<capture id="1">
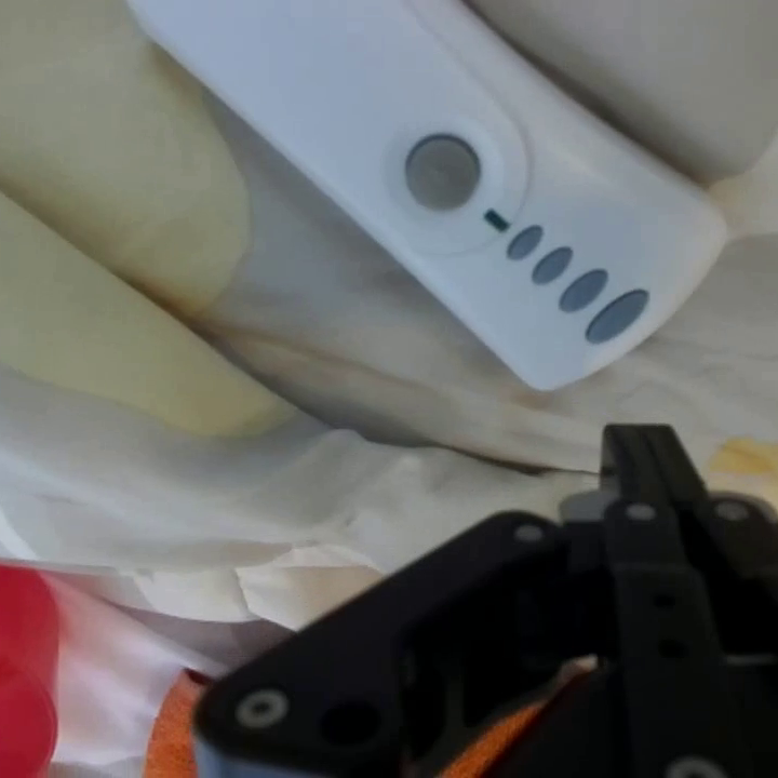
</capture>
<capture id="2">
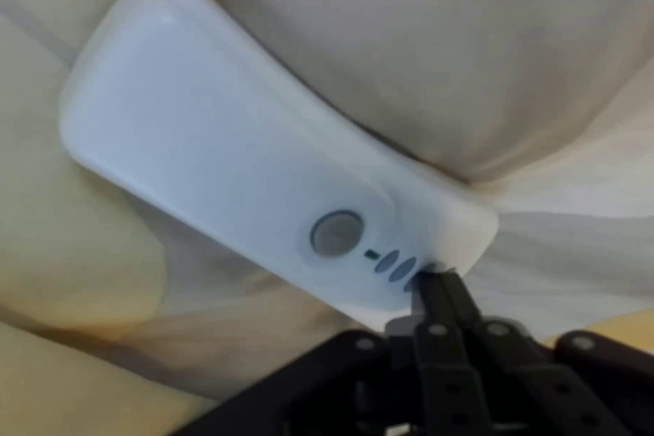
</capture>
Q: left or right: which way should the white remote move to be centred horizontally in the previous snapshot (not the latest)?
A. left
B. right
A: A
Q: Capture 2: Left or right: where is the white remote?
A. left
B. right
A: A
